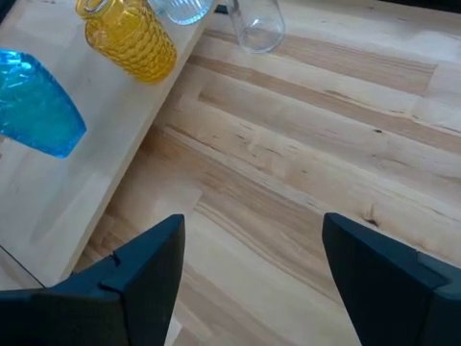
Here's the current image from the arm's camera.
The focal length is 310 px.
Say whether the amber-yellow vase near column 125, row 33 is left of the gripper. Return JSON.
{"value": true}

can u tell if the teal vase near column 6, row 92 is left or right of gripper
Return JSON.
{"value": "left"}

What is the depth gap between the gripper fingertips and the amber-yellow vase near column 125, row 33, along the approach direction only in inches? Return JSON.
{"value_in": 9}

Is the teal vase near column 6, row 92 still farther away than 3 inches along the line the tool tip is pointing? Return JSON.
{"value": true}

